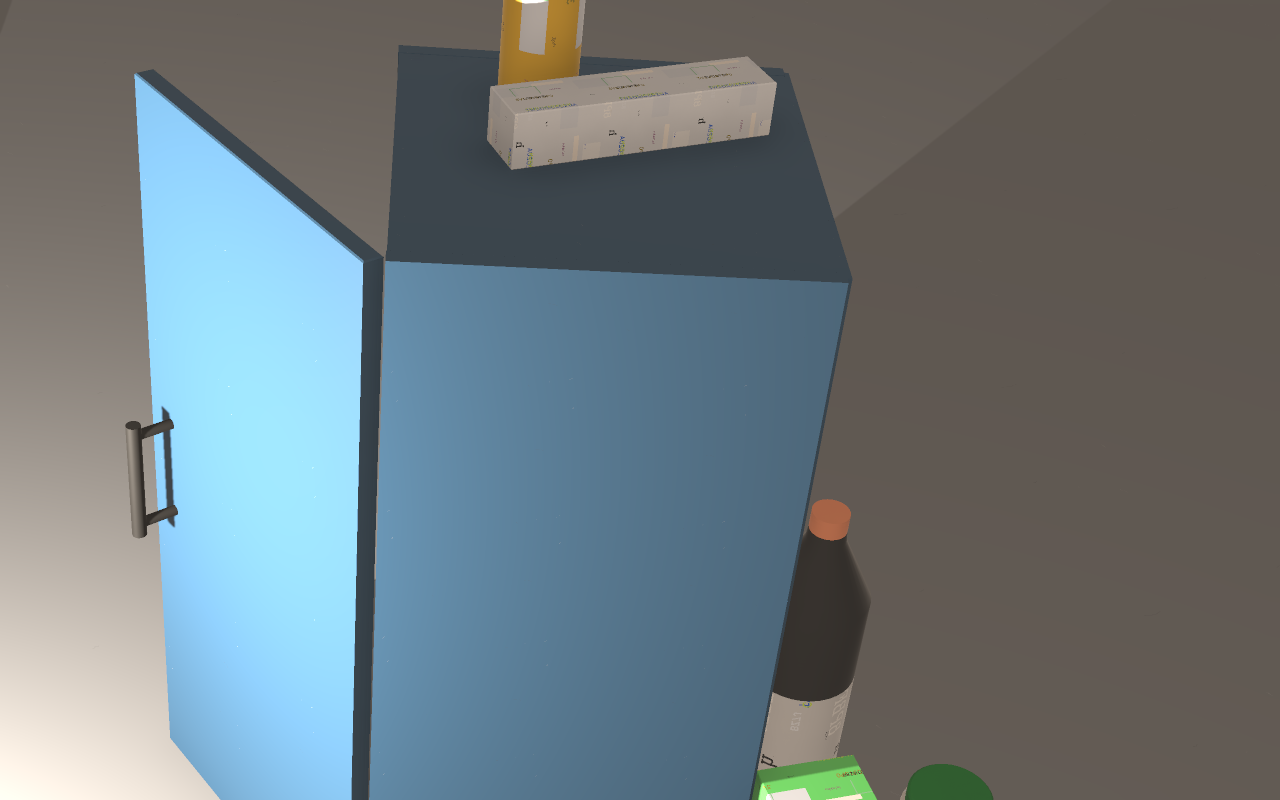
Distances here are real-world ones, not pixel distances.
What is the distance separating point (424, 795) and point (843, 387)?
929mm

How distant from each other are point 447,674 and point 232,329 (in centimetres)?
27.2

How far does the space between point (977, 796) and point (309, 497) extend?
60.1 cm

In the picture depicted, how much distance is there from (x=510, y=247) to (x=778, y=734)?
571mm

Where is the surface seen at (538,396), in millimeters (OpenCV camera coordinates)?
(-62, -2, 1171)

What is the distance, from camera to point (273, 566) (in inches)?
52.74

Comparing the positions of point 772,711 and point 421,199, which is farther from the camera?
point 772,711

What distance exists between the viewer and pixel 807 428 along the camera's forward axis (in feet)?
3.938

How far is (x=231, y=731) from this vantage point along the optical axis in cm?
150.2

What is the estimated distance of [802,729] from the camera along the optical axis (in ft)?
5.027

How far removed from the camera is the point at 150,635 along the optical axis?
1722 mm

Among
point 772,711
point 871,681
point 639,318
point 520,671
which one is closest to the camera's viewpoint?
point 639,318

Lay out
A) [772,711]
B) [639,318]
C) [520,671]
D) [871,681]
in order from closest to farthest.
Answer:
[639,318] → [520,671] → [772,711] → [871,681]

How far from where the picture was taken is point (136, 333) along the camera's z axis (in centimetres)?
210.4

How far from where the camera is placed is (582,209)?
1.180 meters

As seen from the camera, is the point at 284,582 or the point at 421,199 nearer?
the point at 421,199

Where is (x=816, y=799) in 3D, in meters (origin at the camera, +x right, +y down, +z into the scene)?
(0.126, 0.286, 1.378)

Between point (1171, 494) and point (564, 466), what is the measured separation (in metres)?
1.052

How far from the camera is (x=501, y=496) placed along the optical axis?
47.77 inches

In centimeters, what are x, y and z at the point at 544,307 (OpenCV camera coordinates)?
(-5.6, -5.4, 113.4)

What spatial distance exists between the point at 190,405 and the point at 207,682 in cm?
26.2

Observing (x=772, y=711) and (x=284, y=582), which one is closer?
(x=284, y=582)

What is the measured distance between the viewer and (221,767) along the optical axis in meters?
1.545
